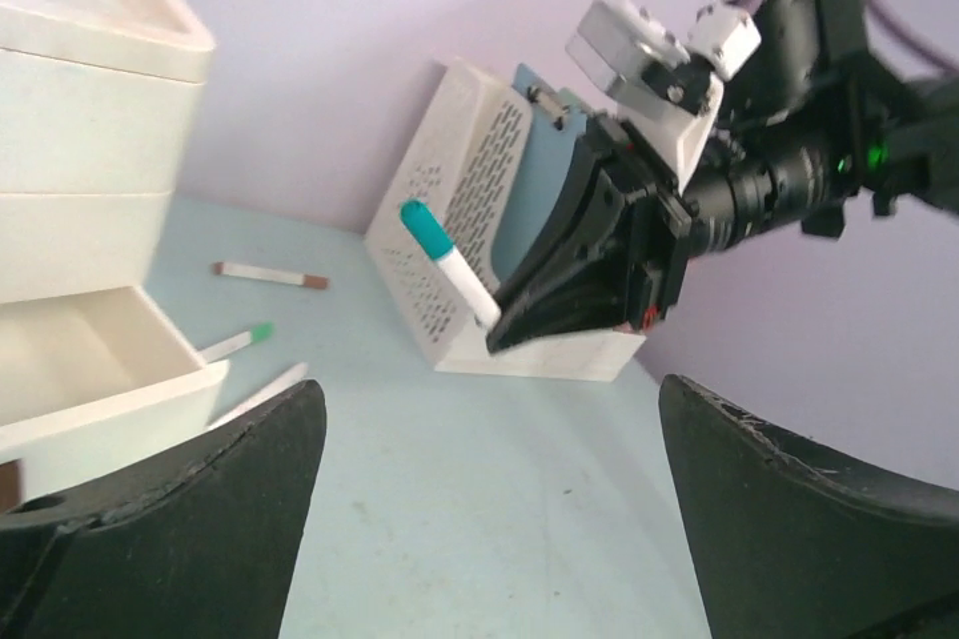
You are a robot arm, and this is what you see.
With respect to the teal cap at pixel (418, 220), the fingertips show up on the right side of the frame.
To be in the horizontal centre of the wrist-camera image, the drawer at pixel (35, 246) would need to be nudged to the right.
